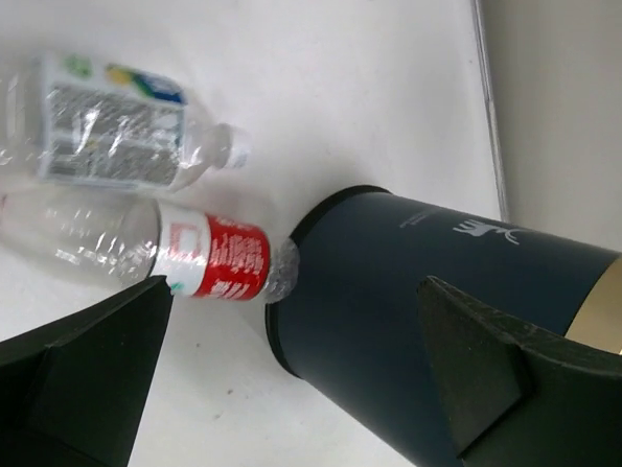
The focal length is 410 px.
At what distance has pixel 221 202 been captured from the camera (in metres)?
0.338

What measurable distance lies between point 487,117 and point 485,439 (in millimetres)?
576

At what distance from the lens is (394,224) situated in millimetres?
353

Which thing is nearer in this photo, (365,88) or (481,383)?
(481,383)

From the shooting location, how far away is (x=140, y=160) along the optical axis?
22.8 cm

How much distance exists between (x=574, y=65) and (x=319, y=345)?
464mm

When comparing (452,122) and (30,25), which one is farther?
(452,122)

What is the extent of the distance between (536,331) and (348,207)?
1.017 ft

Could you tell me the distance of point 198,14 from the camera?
28.9cm

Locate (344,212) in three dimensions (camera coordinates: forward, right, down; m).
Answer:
(0.391, 0.032, -0.020)

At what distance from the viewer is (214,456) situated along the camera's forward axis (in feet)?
1.324

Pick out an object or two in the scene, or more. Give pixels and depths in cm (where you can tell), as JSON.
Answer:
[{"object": "red-label bottle", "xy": [209, 259], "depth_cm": 27.0}, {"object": "clear bottle", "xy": [117, 138]}, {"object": "bin wall", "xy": [378, 284], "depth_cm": 31.8}]

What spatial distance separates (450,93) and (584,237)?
36.3cm

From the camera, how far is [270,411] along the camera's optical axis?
440mm

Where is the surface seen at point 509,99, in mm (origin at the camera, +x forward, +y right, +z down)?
(589, 286, -193)

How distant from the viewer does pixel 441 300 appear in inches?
4.82

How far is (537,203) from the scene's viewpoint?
2.228 feet

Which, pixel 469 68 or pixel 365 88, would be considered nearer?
pixel 365 88
